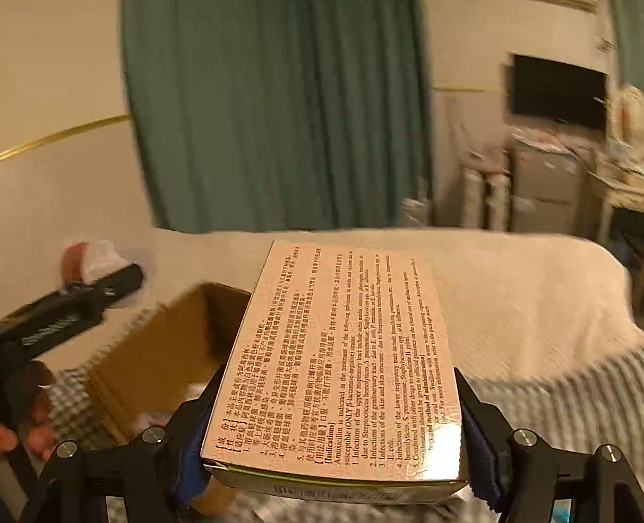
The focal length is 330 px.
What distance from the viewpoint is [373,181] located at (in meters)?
2.37

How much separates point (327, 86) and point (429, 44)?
788 millimetres

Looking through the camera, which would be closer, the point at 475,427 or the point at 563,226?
the point at 475,427

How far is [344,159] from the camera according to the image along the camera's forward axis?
2378 millimetres

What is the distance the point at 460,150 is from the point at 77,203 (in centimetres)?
212.3

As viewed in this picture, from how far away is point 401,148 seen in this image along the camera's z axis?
7.131 ft

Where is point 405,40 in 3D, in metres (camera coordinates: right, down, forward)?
(0.535, -1.513, 1.804)

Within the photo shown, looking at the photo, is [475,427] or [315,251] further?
[315,251]

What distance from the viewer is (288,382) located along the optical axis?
0.09m

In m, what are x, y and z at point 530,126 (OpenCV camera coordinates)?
(1.318, -0.903, 1.674)

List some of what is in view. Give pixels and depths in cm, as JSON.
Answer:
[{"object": "flat medicine box", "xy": [340, 368], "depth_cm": 9.1}, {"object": "cardboard box", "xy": [164, 352], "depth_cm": 46.9}, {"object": "white blanket", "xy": [525, 299], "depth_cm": 50.0}]

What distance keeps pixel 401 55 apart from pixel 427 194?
1018 millimetres

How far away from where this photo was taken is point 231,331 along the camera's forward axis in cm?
51.3

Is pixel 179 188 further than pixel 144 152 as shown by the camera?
Yes

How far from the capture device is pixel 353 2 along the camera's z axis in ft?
5.87

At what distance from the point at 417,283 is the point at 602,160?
87.57 inches

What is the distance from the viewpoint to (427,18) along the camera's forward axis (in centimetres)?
165.7

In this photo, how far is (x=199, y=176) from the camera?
53.17 inches
